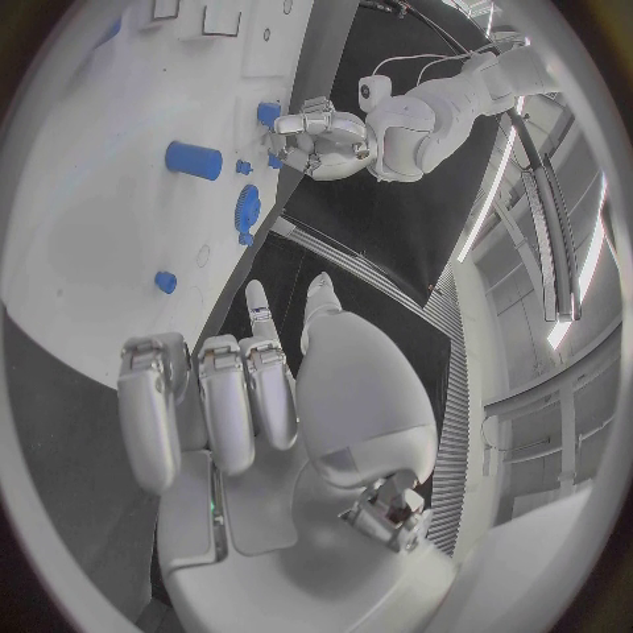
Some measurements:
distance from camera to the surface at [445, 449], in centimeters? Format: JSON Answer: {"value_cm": 96.2}
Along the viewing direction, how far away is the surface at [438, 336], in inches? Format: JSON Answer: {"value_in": 49.8}
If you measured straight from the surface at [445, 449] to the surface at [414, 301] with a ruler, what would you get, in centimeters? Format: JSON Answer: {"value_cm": 98.2}
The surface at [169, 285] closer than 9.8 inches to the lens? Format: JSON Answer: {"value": true}
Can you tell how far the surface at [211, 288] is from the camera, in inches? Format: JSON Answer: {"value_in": 9.3}
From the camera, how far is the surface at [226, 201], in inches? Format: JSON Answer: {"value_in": 7.6}
